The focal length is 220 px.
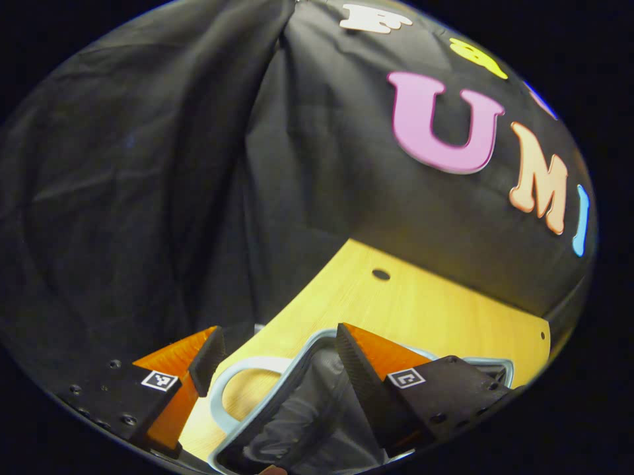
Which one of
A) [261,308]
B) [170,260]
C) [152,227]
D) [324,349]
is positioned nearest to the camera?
[324,349]

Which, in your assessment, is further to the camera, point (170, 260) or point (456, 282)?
point (456, 282)

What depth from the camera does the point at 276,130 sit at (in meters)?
0.56

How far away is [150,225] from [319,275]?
1.352ft

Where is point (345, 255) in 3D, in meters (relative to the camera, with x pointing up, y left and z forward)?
(-0.057, -0.079, 0.586)

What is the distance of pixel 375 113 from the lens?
1.523 ft

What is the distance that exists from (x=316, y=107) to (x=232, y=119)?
243mm

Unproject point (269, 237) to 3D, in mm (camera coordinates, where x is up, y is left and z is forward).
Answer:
(-1, 166, 733)

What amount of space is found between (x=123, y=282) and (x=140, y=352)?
308mm

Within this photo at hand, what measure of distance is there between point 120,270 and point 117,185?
21.5cm

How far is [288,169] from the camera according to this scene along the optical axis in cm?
62.2

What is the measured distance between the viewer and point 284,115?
540mm

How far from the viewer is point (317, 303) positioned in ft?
1.30

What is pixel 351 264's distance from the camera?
0.55 metres

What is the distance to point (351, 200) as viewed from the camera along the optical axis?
0.62 m

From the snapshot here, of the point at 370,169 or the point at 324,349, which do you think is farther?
the point at 370,169

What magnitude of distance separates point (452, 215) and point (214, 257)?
2.449 ft

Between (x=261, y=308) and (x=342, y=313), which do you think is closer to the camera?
(x=342, y=313)

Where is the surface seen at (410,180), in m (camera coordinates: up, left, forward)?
(0.173, -0.260, 0.519)

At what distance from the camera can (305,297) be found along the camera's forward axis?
1.334 ft

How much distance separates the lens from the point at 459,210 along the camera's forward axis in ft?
1.59

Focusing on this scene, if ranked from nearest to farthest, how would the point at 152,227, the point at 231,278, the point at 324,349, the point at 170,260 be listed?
the point at 324,349 → the point at 152,227 → the point at 170,260 → the point at 231,278

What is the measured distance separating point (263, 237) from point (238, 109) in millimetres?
495
